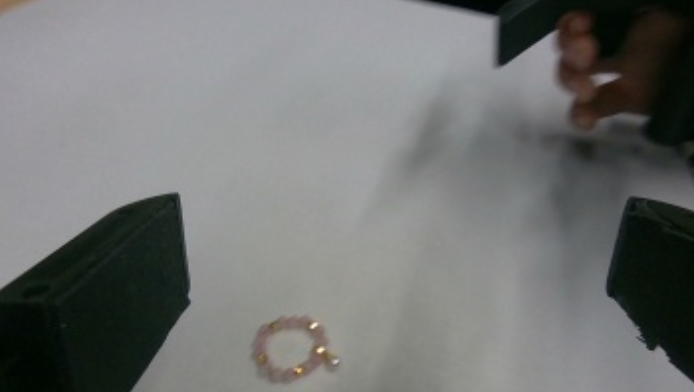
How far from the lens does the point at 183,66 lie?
296mm

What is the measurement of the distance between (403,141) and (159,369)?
174 millimetres

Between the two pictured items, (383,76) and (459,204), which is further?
(383,76)

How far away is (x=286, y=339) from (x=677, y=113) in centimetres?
23.1

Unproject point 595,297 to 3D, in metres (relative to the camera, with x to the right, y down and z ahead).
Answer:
(0.115, 0.047, 0.195)

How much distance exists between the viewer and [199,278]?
0.18 m

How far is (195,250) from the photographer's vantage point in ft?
0.64

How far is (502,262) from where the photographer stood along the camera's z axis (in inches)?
8.05

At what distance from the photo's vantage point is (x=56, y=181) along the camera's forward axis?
0.705ft

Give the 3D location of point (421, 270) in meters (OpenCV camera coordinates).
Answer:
(0.034, 0.034, 0.197)

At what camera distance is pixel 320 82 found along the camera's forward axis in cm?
29.7

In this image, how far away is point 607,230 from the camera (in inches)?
8.86

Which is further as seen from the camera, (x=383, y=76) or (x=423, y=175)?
(x=383, y=76)

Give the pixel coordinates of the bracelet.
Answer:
(294,349)

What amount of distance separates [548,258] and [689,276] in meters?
0.15

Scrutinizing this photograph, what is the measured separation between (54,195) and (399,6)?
0.32 meters

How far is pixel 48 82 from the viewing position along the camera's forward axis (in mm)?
271

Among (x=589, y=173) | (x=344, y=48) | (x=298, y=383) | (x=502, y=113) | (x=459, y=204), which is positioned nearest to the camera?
(x=298, y=383)
